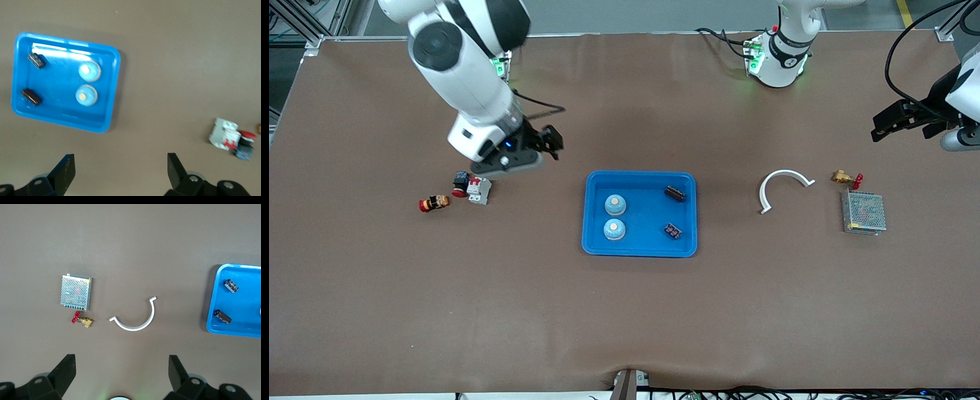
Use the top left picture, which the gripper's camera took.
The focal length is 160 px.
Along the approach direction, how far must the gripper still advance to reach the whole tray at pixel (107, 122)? Something like 30.7 cm.
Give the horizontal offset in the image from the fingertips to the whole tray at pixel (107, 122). 6.0 cm to the left, roughly.
